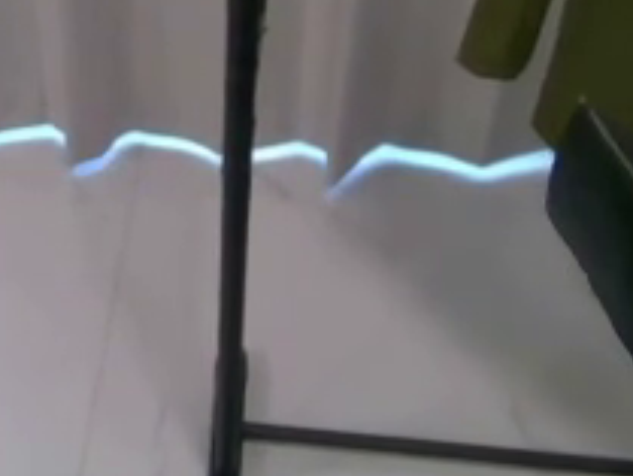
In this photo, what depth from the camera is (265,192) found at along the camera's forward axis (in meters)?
1.591

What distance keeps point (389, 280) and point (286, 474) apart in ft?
1.215

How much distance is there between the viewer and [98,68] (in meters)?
1.528

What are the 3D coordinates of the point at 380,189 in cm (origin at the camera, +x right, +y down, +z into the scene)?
(9.4, -7.8, 162.6)

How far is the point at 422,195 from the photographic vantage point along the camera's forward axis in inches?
63.93

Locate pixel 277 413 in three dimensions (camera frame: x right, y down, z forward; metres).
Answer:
(-0.054, 0.222, 1.287)

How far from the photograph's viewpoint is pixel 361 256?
59.55 inches

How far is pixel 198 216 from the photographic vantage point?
1.523 metres

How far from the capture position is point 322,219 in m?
1.558

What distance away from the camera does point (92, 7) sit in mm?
1457

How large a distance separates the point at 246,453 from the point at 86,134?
61.8 centimetres

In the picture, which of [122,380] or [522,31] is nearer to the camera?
[522,31]

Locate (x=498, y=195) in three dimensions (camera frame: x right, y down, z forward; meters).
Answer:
(0.274, -0.069, 1.643)

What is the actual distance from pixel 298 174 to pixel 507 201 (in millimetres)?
322

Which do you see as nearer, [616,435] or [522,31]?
[522,31]

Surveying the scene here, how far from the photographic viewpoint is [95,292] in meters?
1.388

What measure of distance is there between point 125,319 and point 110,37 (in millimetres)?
455

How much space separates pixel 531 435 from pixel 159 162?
0.695 m

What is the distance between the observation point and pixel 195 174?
5.259 feet

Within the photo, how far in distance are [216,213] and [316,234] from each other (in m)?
0.154
